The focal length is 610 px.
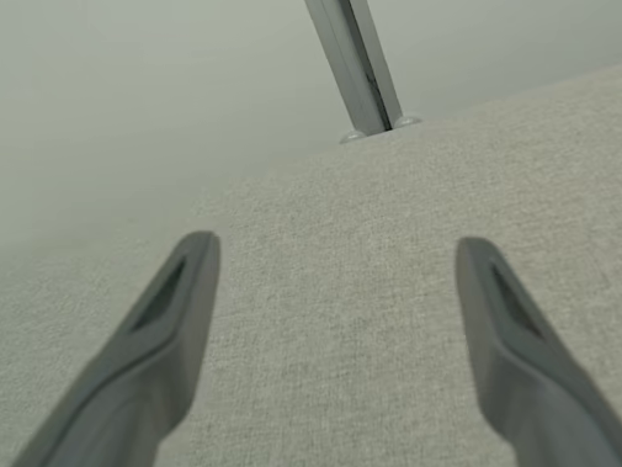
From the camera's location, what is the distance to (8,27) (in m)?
0.735

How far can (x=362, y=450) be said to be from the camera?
211mm

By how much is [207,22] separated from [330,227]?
448mm

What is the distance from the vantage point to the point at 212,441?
241mm

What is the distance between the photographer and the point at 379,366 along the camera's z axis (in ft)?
0.781

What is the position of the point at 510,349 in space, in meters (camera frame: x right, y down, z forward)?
(0.027, 0.016, 0.080)

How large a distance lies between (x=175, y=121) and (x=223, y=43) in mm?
125

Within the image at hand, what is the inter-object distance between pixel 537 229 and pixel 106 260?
289 millimetres

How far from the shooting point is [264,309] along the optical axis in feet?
0.973

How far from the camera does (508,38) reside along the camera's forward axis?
65.7 centimetres

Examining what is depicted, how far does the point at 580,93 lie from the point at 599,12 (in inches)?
12.26

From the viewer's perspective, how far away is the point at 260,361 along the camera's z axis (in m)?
0.267

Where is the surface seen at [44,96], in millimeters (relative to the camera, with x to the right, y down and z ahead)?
(-338, -175, 781)

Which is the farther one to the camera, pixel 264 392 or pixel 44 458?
pixel 264 392

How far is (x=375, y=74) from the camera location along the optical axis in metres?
0.712

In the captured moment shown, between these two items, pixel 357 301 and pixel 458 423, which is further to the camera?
pixel 357 301

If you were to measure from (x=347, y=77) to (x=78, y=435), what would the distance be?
2.226 ft

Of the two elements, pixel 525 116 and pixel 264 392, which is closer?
pixel 264 392

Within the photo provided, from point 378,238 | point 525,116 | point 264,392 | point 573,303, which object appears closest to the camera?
point 573,303

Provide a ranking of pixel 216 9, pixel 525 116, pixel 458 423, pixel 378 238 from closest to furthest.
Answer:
1. pixel 458 423
2. pixel 378 238
3. pixel 525 116
4. pixel 216 9

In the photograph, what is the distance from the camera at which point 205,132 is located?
0.776 meters

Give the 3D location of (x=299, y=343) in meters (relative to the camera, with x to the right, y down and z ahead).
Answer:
(-0.005, 0.048, 0.268)
